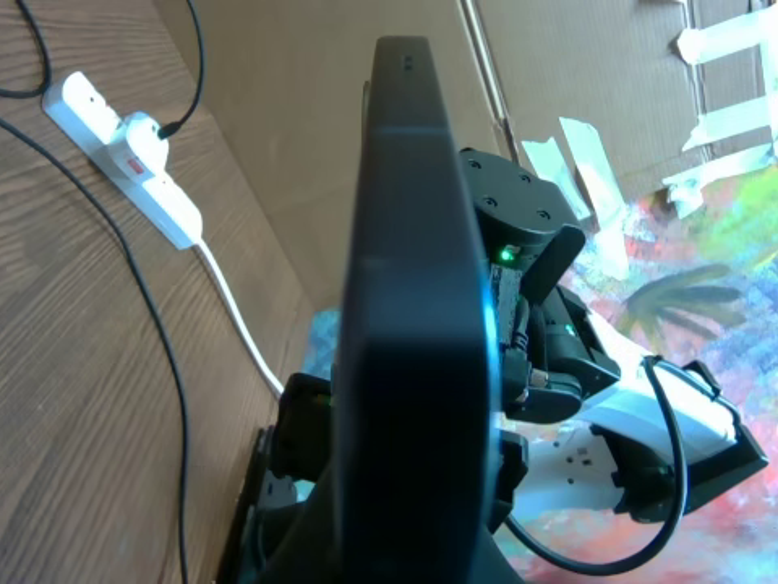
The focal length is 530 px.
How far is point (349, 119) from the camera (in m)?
0.862
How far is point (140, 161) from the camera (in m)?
0.503
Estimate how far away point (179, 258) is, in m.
0.598
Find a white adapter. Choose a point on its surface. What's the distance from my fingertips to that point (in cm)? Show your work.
Where the fingertips would meet: at (365, 479), depth ≈ 9.5 cm
White adapter: at (122, 145), depth ≈ 49.4 cm
Ahead = object depth - fingertip depth = 49.4 - 9.5 = 39.9 cm
Right of the fingertips ≈ -23.3 cm
Down from the fingertips ≈ -17.3 cm
Distance = sqrt(ahead^2 + right^2 + down^2) = sqrt(39.9^2 + (-23.3)^2 + (-17.3)^2) = 49.3 cm
